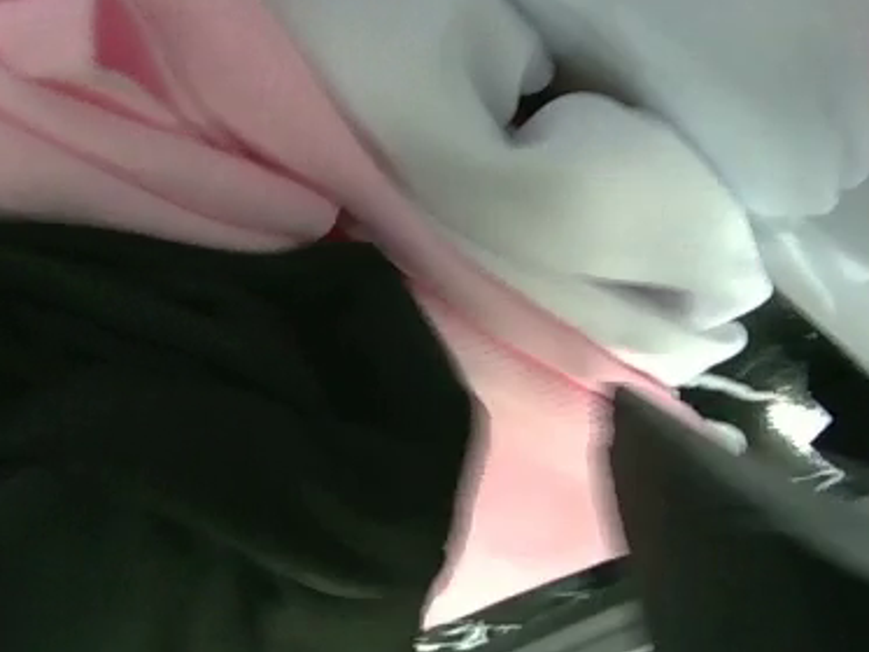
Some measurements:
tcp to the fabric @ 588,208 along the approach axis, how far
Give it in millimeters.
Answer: 9
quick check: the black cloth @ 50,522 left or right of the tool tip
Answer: left
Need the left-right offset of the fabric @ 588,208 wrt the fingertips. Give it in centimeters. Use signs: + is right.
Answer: 3.2
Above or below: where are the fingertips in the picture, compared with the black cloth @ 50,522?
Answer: above
